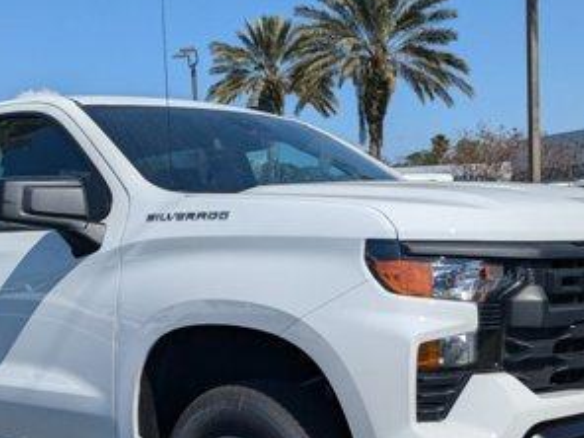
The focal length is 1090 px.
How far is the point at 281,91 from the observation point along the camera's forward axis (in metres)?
37.8

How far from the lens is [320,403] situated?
11.5ft

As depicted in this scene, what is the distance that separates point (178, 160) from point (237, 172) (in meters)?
0.25

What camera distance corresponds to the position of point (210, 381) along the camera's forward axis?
3.91 metres

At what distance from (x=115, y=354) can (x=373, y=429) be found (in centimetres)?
118

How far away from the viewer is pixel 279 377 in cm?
364

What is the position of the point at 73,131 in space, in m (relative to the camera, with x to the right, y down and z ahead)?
(-0.89, -0.36, 4.42)

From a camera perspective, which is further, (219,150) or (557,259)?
(219,150)

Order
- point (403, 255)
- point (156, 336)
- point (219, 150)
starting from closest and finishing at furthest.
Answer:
point (403, 255) < point (156, 336) < point (219, 150)

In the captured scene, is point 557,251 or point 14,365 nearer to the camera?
point 557,251

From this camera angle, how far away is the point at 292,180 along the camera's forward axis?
15.0 ft

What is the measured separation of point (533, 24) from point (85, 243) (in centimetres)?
1154

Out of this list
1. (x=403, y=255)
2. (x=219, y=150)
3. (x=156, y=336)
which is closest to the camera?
(x=403, y=255)

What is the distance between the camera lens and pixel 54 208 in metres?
3.89

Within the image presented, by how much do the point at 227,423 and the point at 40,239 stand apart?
48.5 inches

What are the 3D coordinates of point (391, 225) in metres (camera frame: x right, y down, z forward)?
(0.29, 0.02, 3.25)

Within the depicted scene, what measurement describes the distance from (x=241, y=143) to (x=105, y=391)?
1.26m

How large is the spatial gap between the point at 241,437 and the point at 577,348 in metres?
1.12

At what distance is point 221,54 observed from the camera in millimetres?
38460

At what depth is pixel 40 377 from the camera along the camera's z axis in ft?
14.0

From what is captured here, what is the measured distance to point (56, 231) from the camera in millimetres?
4248

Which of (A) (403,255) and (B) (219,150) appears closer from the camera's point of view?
(A) (403,255)

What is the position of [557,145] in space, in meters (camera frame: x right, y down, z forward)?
(11.30, -3.11, 47.51)
